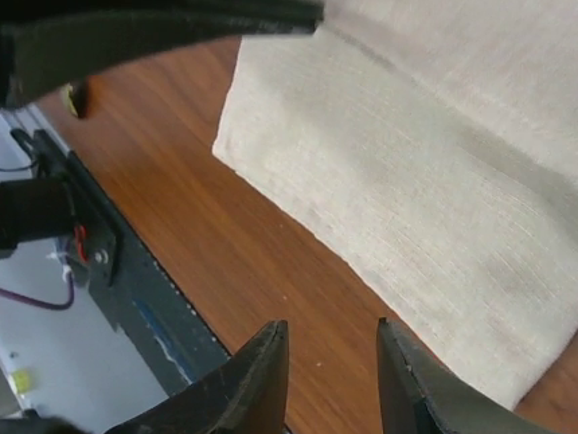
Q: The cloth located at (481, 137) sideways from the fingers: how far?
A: Right by 6.5 cm
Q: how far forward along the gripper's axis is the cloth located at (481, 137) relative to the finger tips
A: Around 10.8 cm
